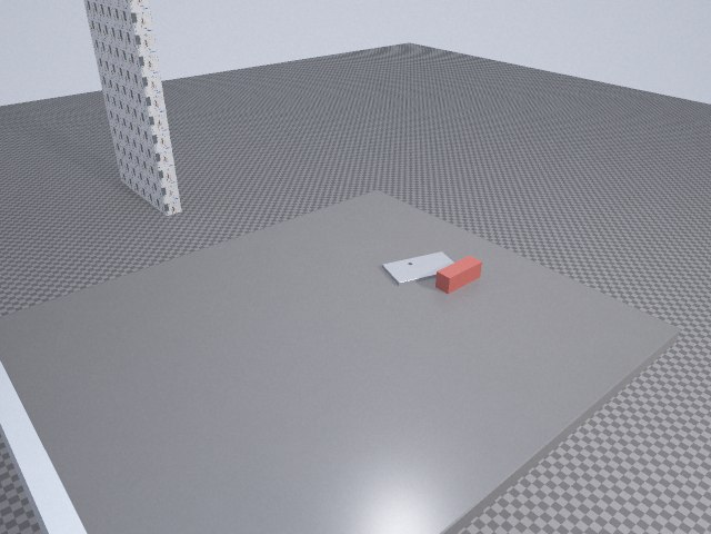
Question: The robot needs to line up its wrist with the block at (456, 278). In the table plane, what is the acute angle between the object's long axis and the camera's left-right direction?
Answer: ~41 deg

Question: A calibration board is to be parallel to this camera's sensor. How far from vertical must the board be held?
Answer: ~31 deg

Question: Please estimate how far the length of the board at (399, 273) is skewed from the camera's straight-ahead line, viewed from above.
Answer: ~66 deg

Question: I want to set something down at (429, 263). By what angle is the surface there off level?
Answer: ~0 deg

